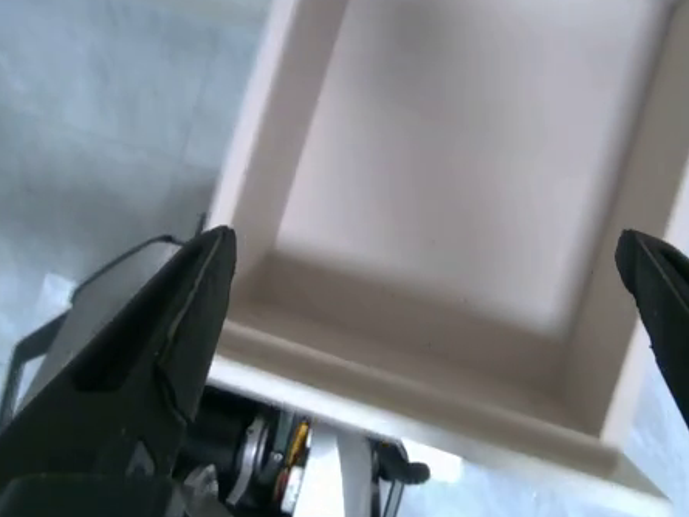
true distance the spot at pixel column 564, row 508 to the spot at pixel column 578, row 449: 0.604 m.
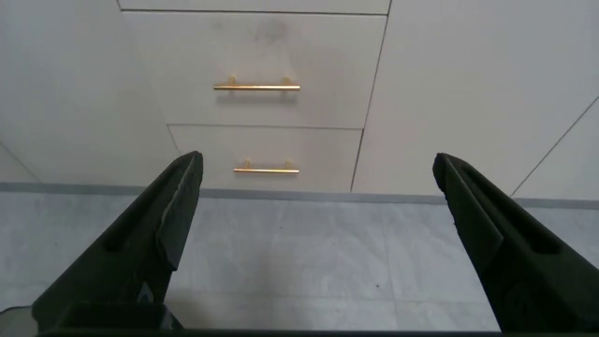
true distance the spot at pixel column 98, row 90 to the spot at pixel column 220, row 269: 0.458 m.
